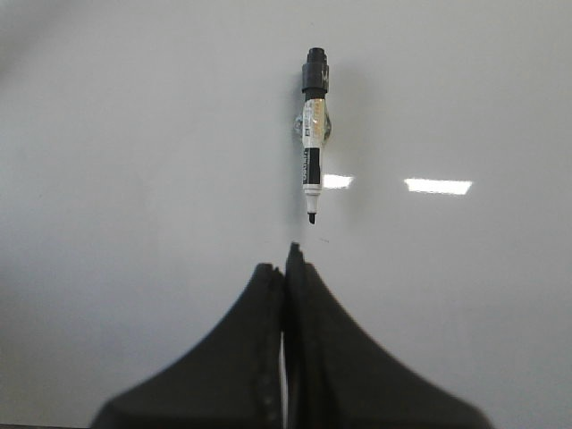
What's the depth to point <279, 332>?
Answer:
Approximately 3.7 inches.
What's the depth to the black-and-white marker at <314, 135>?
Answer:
Approximately 13.5 inches.
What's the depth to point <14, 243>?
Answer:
Approximately 14.3 inches.
